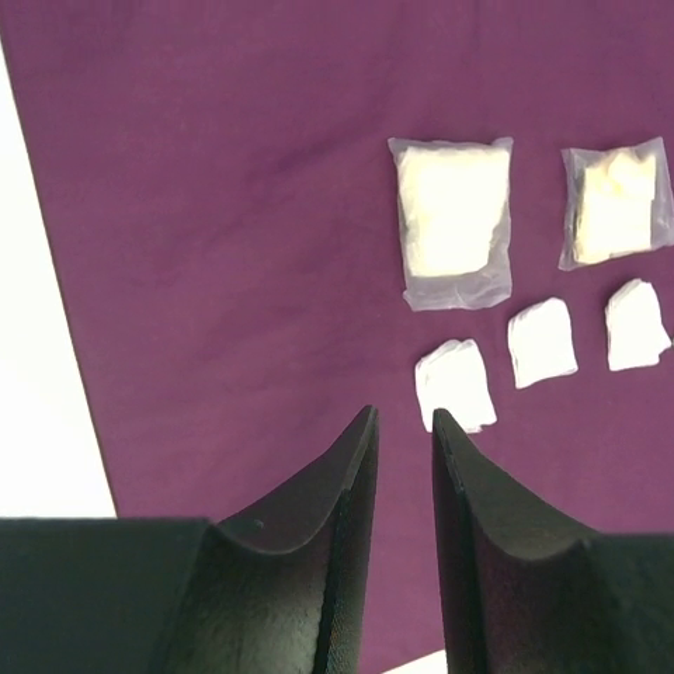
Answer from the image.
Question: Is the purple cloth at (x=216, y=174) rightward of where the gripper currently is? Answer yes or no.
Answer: No

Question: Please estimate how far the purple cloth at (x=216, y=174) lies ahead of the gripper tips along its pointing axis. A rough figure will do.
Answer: 0.23 meters

